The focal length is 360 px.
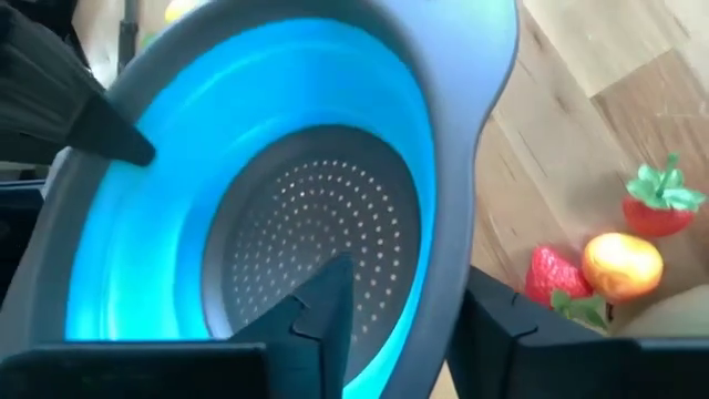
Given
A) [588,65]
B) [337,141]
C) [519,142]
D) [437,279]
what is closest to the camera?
[437,279]

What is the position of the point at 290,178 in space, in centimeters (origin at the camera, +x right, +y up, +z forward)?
(-3.3, 0.9, 16.6)

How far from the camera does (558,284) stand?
17.4 cm

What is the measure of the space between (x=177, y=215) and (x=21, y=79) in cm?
8.3

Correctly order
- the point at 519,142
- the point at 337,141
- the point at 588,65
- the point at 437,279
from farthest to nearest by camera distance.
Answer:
the point at 519,142 > the point at 588,65 > the point at 337,141 > the point at 437,279

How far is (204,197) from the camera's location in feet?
0.610

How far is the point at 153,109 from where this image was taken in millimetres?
173

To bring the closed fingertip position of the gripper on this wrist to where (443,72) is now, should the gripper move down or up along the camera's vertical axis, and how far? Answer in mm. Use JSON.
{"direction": "up", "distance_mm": 47}

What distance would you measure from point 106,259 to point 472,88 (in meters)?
0.187

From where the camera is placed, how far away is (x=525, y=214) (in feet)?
0.666

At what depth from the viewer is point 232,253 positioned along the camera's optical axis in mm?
175

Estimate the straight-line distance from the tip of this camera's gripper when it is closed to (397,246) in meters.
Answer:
0.020

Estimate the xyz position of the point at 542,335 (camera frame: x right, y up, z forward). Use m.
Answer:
(0.029, -0.022, 0.058)

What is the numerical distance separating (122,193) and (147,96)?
2.01 inches

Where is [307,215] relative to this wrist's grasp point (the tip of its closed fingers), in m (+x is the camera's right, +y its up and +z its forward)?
(-0.034, 0.011, 0.047)

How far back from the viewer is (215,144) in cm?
18.0

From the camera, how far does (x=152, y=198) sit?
0.606 feet

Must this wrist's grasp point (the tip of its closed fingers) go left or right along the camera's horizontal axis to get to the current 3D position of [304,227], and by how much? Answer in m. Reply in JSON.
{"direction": "left", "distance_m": 0.035}

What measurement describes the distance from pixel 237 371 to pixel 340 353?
4.9 cm

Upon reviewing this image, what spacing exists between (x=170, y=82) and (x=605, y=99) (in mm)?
211

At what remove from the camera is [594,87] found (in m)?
0.177

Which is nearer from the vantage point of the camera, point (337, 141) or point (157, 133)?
point (337, 141)

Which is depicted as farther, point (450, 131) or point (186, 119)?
point (186, 119)

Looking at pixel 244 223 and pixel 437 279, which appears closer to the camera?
pixel 437 279

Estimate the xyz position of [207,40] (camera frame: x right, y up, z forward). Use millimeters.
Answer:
(-70, 72, 161)

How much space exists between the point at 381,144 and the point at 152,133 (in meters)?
0.118

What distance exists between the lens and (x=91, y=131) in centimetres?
16.6
